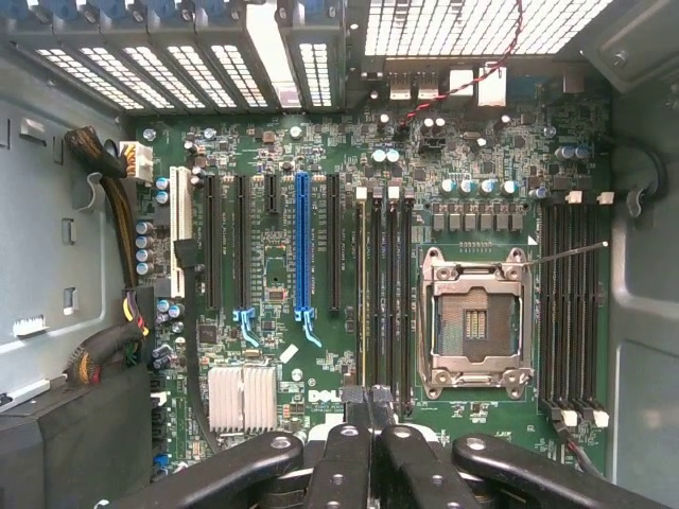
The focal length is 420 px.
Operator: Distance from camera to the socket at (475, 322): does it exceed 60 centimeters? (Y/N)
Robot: N
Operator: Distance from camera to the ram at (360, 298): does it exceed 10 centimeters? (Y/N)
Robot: Y
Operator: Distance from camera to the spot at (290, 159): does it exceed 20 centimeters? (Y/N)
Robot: Y
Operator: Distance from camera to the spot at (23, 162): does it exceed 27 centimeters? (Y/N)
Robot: N
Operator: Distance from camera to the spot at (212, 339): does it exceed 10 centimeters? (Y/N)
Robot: Y
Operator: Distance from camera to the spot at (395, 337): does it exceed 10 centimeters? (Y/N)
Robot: Y
